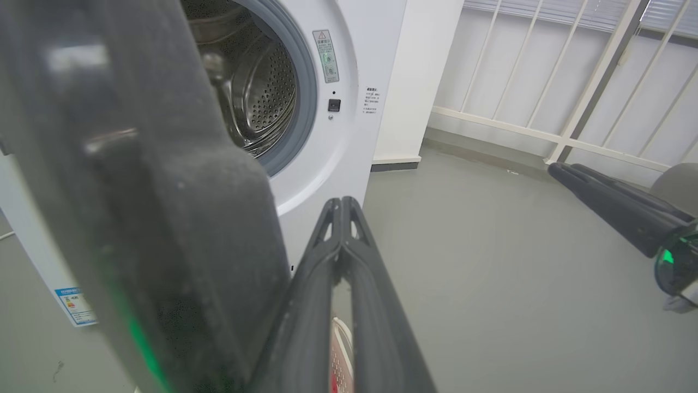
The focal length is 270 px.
**Question:** What depth would a depth sensor at the camera report for the surface at x=464, y=95? I need it in m. A rough figure will do.
**Answer:** Close to 1.71 m.

**Question:** How far does the surface at x=519, y=27 lie from the point of view of this shot? I need it in m. A rough figure will do.
**Answer:** Maybe 1.41 m.

**Question:** what depth is the surface at x=534, y=293 at
I need it in m. A rough figure will do.
**Answer:** Around 0.80 m.

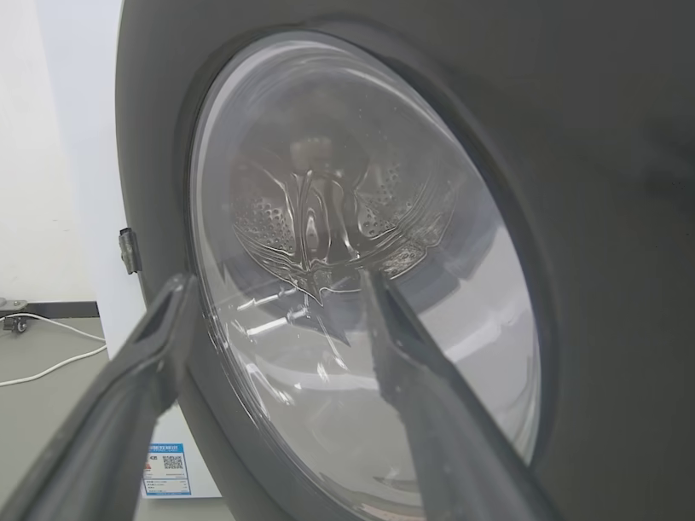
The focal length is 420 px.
**Question:** What depth would a depth sensor at the camera report for the surface at x=44, y=294? I need it in m. A rough figure will do.
**Answer:** Close to 1.05 m.

**Question:** How far does the surface at x=31, y=362 lie from the point of view of this shot? I need it in m. A rough figure will do.
**Answer:** Maybe 0.92 m.

**Question:** what depth is the surface at x=20, y=280 at
I need it in m. A rough figure will do.
**Answer:** Around 1.02 m.

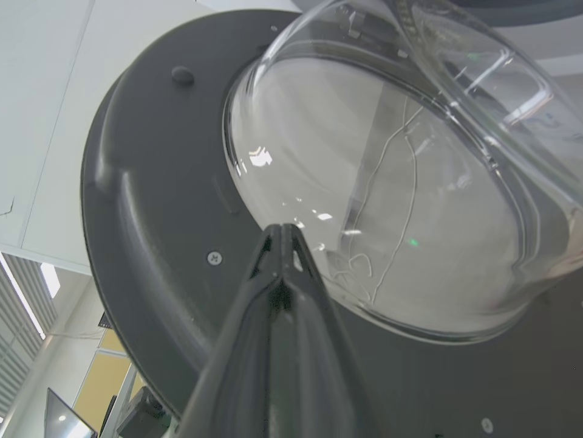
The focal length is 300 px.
**Question:** What depth would a depth sensor at the camera report for the surface at x=115, y=233? I need it in m. A rough figure will do.
**Answer:** Close to 0.14 m.

**Question:** How far does the surface at x=144, y=112 lie from the point of view of this shot? I need it in m. A rough figure will do.
**Answer:** Maybe 0.17 m.

**Question:** what depth is the surface at x=197, y=224 at
I need it in m. A rough figure will do.
**Answer:** Around 0.15 m.

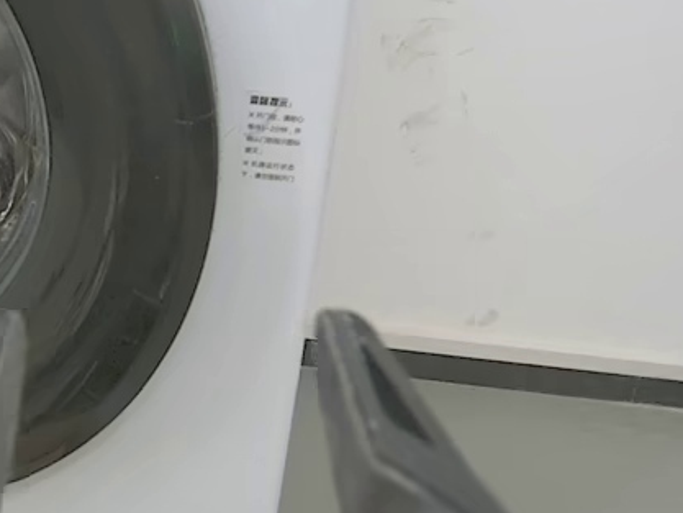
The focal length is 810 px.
**Question:** What depth would a depth sensor at the camera report for the surface at x=305, y=251? I need it in m. A rough figure will do.
**Answer:** Close to 0.47 m.

**Question:** How far does the surface at x=677, y=507 lie from the point of view of this shot? I need it in m. A rough figure will do.
**Answer:** Maybe 1.04 m.

**Question:** what depth is the surface at x=148, y=56 at
I need it in m. A rough figure will do.
**Answer:** Around 0.39 m.

